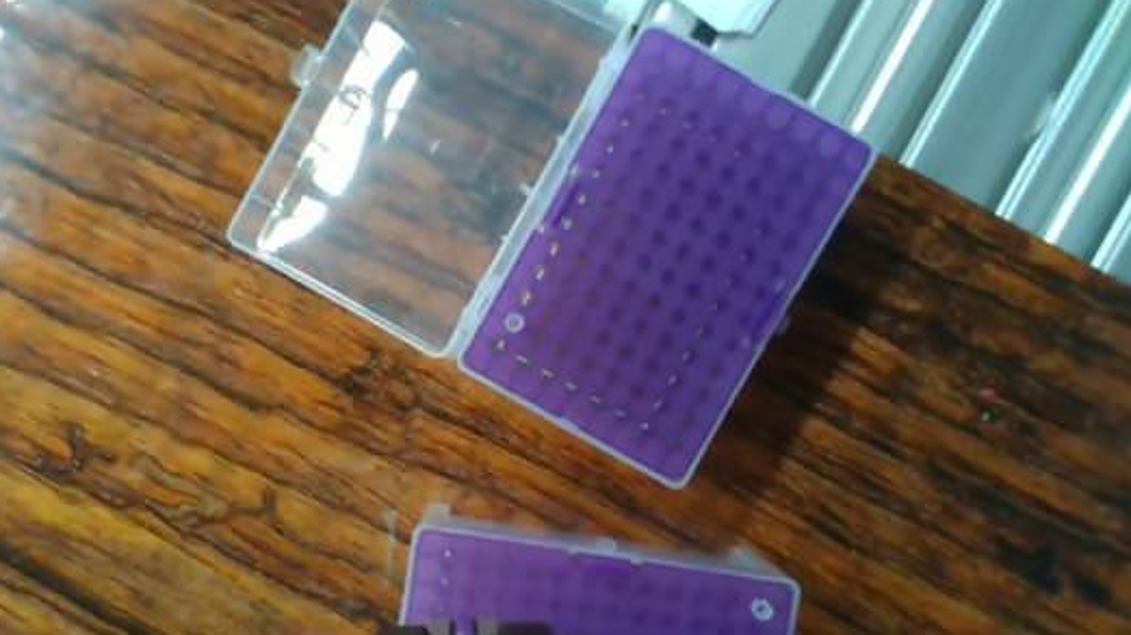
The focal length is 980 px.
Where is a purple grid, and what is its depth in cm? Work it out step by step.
Pixel: (718, 174)
Endpoints: (574, 425), (762, 90)
Apparent size = sqrt((762 - 574)^2 + (425 - 90)^2) = 384 px
Physical size ≈ 11.7 cm
Distance = focal length * physical size / apparent size = 980 * 11.7 / 384 = 29.9 cm
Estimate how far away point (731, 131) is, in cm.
29.9
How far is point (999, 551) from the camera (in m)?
0.350
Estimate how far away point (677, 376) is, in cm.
30.4
